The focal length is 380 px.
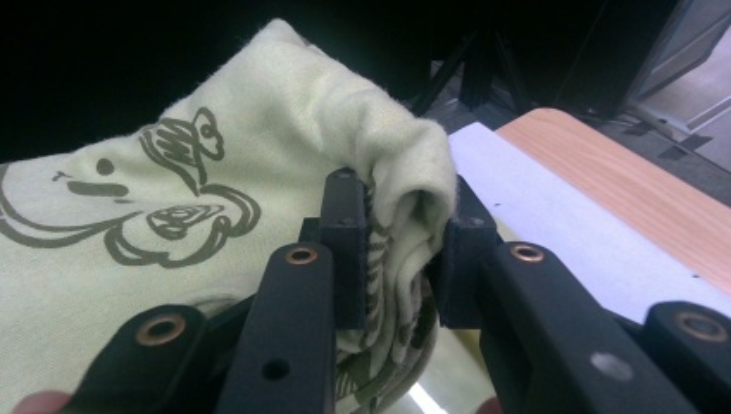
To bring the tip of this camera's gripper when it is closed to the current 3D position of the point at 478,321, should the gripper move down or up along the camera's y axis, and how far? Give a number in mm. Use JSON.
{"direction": "down", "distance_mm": 20}

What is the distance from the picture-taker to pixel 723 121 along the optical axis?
1364mm

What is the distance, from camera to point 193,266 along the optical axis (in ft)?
0.427

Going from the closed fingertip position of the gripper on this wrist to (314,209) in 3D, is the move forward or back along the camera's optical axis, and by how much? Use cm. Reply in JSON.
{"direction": "forward", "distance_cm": 2.3}

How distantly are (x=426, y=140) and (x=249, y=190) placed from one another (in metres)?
0.084

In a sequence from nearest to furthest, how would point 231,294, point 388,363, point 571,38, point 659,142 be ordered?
1. point 388,363
2. point 231,294
3. point 571,38
4. point 659,142

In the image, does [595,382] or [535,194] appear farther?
[535,194]

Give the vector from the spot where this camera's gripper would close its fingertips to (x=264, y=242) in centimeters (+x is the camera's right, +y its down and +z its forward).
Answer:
(-4.5, 0.6, 2.2)

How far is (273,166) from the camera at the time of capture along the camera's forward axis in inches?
5.60

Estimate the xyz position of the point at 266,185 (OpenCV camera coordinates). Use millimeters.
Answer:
(-39, -8, 147)

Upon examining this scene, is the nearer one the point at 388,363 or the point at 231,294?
the point at 388,363

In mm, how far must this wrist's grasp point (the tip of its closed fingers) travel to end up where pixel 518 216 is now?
198

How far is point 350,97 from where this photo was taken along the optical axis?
11.7 cm

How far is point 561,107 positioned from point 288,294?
1.401 m

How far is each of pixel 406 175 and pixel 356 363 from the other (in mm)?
50

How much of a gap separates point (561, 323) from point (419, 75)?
51.48 inches

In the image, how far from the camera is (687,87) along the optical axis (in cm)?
149.6

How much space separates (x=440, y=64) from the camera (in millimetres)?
1395

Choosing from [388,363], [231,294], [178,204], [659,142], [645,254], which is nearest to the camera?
[388,363]

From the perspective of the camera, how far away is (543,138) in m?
0.366

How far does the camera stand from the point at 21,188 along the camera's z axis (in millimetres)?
158

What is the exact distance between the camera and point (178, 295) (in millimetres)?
119

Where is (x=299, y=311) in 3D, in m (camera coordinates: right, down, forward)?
(-0.011, 0.017, 0.060)

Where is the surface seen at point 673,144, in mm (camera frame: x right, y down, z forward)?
(1076, -219, 1298)

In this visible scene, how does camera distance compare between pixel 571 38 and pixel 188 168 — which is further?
pixel 571 38

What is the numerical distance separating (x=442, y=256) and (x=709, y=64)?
2.179 metres

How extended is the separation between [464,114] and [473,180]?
1.208 meters
